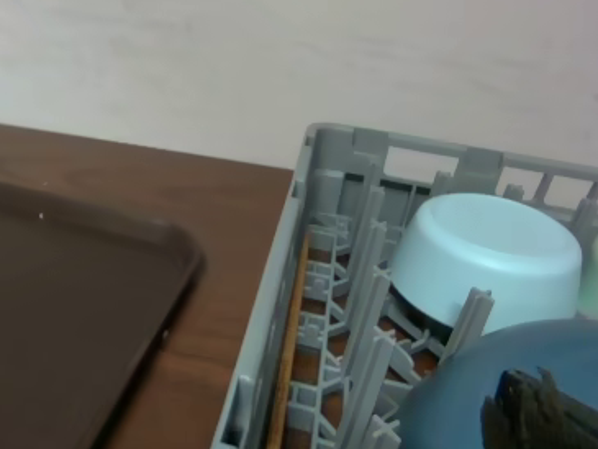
[INFO] the point at (554, 23) depth value: 21.6 inches
[INFO] depth of the point at (130, 13): 21.7 inches
[INFO] the point at (217, 77) ↔ the point at (534, 23) distance: 12.5 inches
[INFO] the point at (528, 72) distance from lens: 22.4 inches
[INFO] Euclidean the point at (528, 72)–the point at (254, 46): 10.9 inches
[INFO] the point at (217, 77) depth (from camera): 22.8 inches
[INFO] 3D distance between the point at (554, 23) and the point at (300, 90): 9.8 inches
